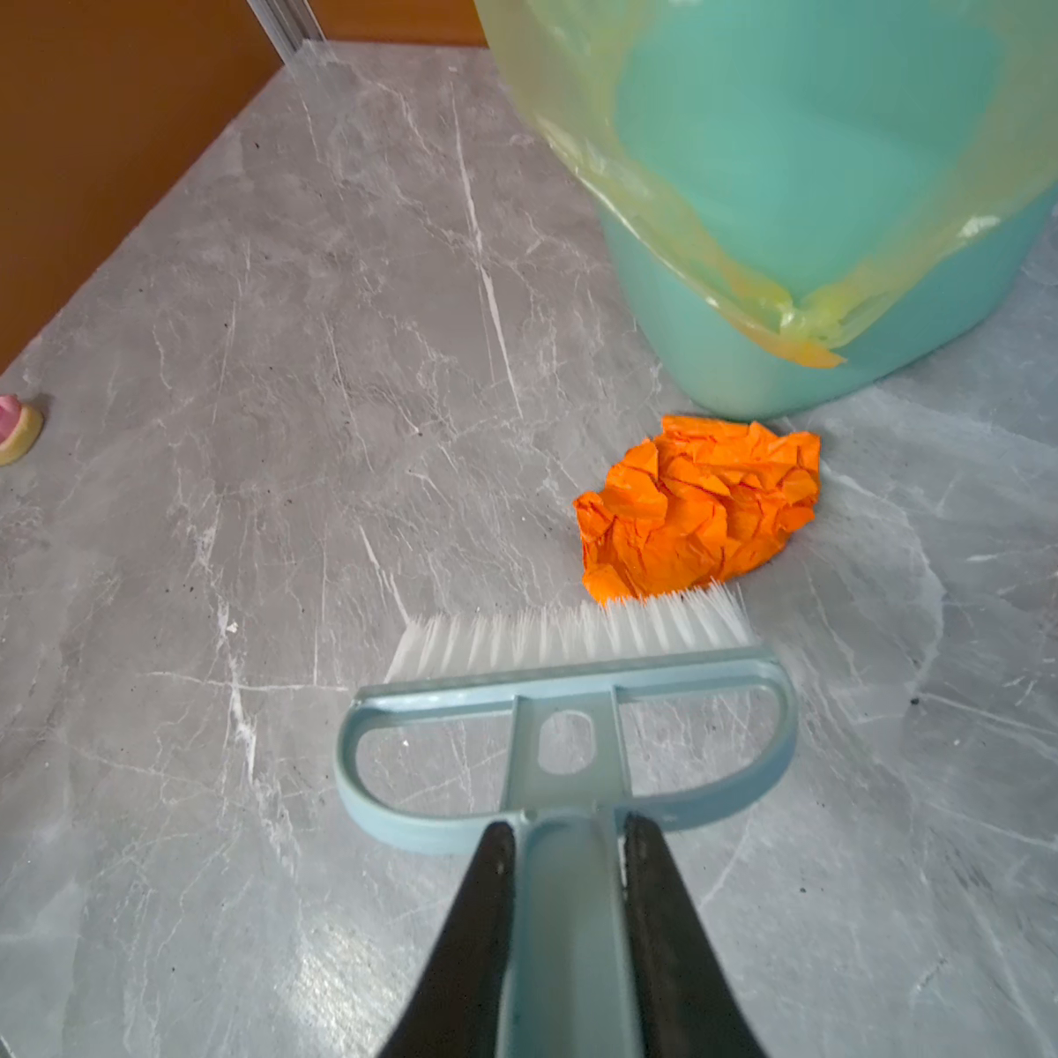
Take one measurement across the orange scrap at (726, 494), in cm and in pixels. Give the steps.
True span ≈ 11.6 cm
Opposite edges: (577, 520), (817, 479)
Span in the image = sqrt((817 - 577)^2 + (520 - 479)^2) = 243 px
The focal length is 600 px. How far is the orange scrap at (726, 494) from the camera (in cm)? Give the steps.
Distance from the camera = focal length * true span / span in the image = 600 * 11.6 / 243 = 28.6 cm
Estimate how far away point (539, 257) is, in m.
0.418
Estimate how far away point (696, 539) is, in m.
0.284
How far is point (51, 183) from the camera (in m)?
0.550
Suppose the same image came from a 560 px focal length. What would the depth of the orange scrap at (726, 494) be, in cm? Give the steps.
Distance from the camera = focal length * true span / span in the image = 560 * 11.6 / 243 = 26.7 cm
